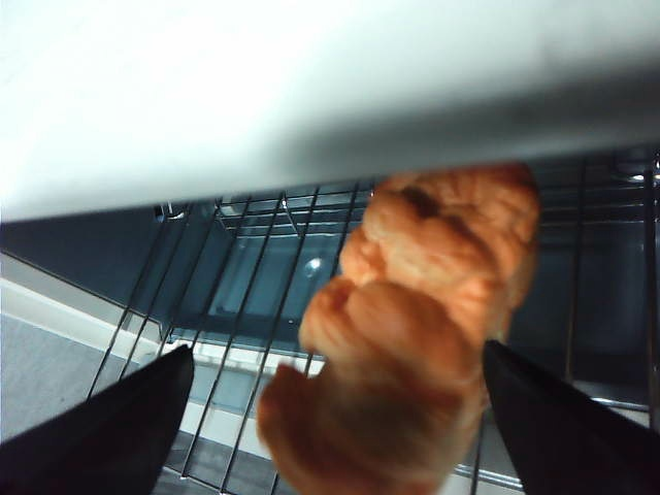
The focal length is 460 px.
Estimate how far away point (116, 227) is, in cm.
28.1
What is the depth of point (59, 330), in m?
0.257
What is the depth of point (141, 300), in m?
0.289
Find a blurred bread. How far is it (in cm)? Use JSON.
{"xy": [414, 330], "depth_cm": 12.0}
